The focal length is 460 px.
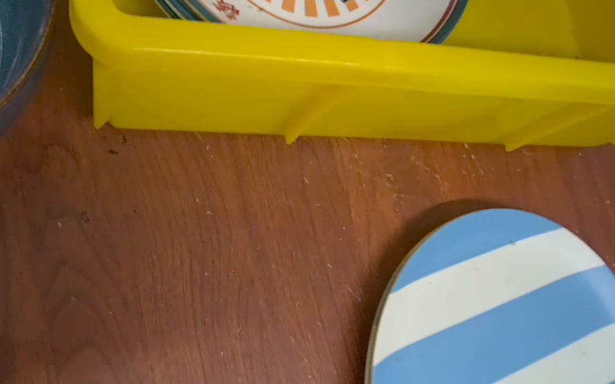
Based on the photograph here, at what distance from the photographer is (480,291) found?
29.6 centimetres

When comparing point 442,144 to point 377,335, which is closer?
point 377,335

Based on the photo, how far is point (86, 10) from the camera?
0.133 metres

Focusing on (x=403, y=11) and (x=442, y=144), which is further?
(x=442, y=144)

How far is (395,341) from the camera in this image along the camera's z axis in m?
0.259

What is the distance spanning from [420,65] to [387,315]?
12.5cm

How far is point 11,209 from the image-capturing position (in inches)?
7.61

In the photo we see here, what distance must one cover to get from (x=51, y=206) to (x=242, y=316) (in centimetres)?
10.7

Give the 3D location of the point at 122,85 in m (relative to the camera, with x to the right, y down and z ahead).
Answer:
(-0.074, -0.039, 0.176)

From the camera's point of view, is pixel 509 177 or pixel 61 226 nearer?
pixel 61 226

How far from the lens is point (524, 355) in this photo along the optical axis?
301 millimetres

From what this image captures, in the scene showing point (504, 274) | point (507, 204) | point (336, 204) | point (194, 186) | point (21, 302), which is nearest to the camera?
point (21, 302)

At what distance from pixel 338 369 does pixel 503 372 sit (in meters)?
0.104

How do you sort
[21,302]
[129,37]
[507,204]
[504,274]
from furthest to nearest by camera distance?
[507,204]
[504,274]
[21,302]
[129,37]

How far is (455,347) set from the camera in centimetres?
28.0

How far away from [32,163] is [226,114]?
0.314 ft

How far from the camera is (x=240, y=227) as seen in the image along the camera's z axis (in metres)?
0.244

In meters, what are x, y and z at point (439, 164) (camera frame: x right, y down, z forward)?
(0.079, -0.015, 0.316)

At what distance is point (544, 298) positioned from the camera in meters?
0.316

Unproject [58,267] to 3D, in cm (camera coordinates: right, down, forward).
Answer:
(-11.6, 3.3, 19.7)

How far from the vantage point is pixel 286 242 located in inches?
10.01

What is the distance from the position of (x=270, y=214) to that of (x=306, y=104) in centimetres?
6.2

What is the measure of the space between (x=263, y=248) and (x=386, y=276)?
7.6 centimetres
